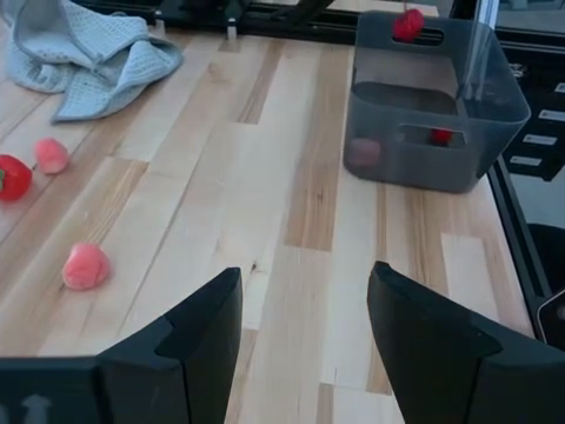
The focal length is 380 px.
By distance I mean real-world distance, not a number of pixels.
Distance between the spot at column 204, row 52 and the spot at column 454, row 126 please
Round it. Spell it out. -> Thirty-six centimetres.
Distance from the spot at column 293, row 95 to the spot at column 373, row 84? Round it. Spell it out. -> Ten centimetres.
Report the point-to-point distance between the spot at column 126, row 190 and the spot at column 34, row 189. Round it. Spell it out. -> Eight centimetres.
